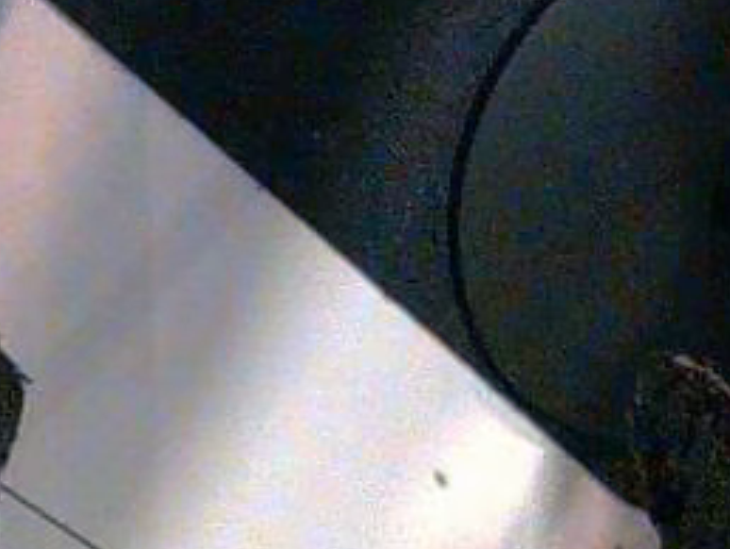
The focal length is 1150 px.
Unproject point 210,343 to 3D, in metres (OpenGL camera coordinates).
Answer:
(-0.095, -0.042, -0.696)

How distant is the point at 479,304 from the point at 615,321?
0.312 feet

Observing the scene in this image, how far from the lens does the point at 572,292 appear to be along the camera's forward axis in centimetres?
74.6

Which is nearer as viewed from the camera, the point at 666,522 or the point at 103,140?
the point at 666,522

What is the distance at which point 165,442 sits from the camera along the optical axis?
70.7 centimetres

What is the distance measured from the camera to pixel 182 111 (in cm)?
64.3

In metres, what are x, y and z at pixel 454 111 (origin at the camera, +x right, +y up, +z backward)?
(0.051, 0.097, -0.690)

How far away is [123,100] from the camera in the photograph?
2.082 ft

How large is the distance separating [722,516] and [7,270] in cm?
59.1

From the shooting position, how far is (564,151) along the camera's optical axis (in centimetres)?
71.4

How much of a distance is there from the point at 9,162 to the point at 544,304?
0.342 metres

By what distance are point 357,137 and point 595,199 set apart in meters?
0.159

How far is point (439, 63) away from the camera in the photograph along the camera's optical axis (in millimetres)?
679

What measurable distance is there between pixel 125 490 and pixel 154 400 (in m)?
0.063

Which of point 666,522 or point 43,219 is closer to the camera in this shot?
point 666,522

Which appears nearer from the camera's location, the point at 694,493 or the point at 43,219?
the point at 694,493

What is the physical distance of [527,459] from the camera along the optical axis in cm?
79.4

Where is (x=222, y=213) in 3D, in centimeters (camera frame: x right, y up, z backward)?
(-8.6, 3.6, -67.5)

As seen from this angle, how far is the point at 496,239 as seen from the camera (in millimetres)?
719

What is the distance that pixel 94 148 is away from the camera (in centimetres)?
63.8

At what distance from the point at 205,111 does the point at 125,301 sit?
0.401ft
